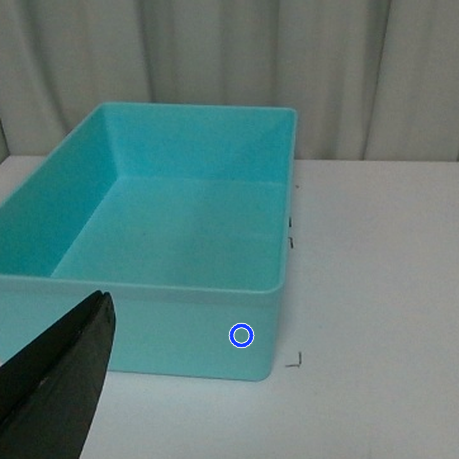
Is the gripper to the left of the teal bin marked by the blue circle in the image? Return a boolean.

False

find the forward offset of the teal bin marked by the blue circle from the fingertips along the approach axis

~18.0 cm.

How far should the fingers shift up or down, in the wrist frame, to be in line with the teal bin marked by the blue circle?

Down 19.8 cm.

